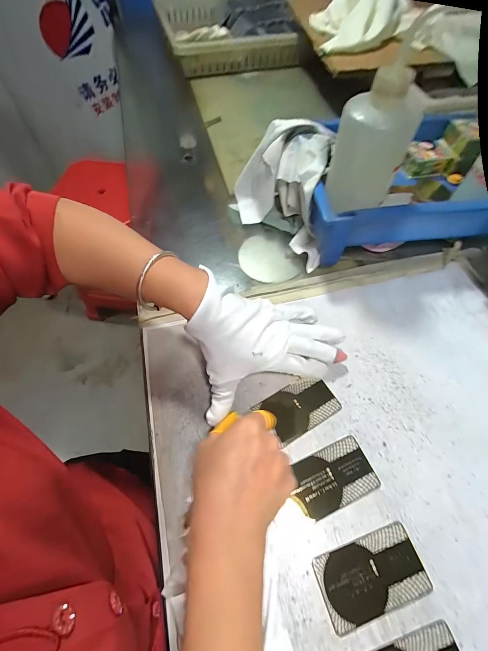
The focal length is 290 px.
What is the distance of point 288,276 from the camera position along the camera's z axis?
0.418 meters

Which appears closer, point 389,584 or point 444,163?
point 389,584

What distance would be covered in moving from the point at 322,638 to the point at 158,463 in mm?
183

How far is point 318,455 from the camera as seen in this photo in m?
0.283

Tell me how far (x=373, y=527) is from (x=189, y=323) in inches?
9.42

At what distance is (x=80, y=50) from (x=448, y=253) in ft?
4.779

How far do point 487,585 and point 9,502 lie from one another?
350 mm

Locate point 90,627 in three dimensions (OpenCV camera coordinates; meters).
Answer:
(-0.077, 0.150, 0.147)

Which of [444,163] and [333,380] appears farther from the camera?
[444,163]

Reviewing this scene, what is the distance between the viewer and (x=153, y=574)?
0.293m

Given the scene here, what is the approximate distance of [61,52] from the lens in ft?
3.848

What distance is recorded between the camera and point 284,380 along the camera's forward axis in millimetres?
317

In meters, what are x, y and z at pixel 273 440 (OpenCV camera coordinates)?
(0.024, 0.091, 0.233)

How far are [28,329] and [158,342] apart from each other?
1227mm

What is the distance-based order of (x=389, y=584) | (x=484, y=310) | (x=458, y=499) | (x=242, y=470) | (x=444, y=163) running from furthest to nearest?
(x=444, y=163) → (x=484, y=310) → (x=458, y=499) → (x=389, y=584) → (x=242, y=470)

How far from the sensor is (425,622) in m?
0.226

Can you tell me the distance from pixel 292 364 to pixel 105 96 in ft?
4.754

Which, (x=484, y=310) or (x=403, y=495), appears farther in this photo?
(x=484, y=310)

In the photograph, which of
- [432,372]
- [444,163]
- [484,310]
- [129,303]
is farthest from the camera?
[129,303]

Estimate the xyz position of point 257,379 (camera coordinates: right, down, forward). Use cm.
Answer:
(1.5, 5.8, 31.8)

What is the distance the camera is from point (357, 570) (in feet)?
0.786

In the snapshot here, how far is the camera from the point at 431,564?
0.243m

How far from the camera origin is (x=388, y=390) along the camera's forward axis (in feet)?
1.039
